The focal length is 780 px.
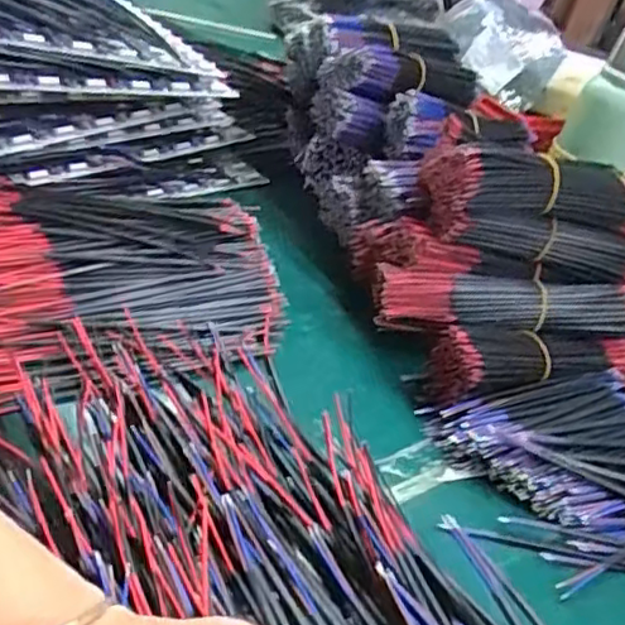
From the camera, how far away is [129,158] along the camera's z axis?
1.988 ft

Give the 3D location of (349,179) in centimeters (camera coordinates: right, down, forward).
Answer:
(2.9, -10.4, 61.3)

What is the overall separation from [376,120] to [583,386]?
0.820ft

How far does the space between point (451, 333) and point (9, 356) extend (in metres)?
0.266

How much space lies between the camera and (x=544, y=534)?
44.0 centimetres

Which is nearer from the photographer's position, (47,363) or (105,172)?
(47,363)

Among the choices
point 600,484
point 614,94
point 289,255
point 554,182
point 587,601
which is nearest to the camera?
point 587,601

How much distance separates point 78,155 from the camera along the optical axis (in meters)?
0.582

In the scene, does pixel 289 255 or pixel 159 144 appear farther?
pixel 159 144

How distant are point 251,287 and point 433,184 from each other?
0.141m

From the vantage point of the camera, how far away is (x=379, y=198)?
58.7 cm

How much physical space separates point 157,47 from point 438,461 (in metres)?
0.383

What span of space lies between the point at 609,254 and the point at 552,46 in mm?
410

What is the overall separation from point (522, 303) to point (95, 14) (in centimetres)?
37.2

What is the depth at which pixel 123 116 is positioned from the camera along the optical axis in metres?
0.595

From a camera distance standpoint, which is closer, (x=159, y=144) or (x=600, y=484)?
(x=600, y=484)

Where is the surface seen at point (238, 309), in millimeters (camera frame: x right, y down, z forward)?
(-50, -2, 520)

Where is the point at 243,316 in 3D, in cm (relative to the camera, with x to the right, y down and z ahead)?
(-4.7, 0.2, 52.0)

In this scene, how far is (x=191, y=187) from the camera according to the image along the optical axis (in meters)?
0.657

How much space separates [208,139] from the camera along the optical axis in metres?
0.685

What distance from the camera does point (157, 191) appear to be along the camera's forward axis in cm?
62.7

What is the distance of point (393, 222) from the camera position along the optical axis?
1.822ft

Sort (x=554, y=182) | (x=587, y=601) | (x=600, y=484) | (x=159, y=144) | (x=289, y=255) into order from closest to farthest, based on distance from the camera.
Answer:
(x=587, y=601)
(x=600, y=484)
(x=554, y=182)
(x=289, y=255)
(x=159, y=144)
